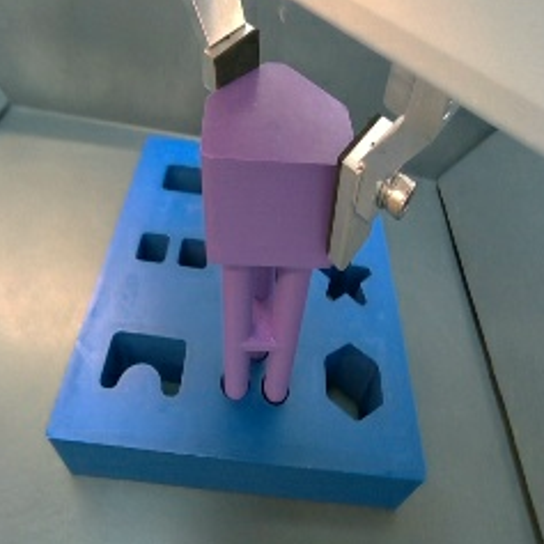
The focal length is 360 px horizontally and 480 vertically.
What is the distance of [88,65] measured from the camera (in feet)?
1.300

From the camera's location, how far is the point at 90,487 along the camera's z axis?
0.781 ft

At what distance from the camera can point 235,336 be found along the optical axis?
182 millimetres

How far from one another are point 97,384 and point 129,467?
0.146ft

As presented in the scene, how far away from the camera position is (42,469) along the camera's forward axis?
240 mm

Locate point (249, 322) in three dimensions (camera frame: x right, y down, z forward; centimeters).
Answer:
(-1.1, 1.9, 17.7)

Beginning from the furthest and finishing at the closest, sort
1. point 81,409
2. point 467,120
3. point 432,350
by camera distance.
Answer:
point 467,120, point 432,350, point 81,409

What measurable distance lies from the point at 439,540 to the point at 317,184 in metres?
0.231

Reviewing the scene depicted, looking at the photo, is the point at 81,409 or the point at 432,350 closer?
the point at 81,409

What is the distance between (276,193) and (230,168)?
16 mm

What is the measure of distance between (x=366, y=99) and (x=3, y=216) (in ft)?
1.284

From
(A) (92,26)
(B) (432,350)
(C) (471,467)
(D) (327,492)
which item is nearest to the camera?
(D) (327,492)

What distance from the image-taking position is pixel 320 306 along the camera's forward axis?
0.892 ft

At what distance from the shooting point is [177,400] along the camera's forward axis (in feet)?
0.732

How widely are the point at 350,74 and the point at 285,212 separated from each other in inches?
12.88

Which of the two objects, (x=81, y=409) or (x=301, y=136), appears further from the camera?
(x=81, y=409)

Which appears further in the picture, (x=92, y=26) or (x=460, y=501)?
(x=92, y=26)

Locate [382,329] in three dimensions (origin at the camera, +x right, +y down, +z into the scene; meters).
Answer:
(0.083, 0.032, 0.269)

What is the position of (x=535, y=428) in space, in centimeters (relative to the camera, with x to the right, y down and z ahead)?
(20.4, 9.1, 27.8)

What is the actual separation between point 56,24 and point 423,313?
1.450ft

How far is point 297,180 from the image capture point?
11.5 cm

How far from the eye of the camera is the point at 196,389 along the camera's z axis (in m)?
0.228

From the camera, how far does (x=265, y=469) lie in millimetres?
216
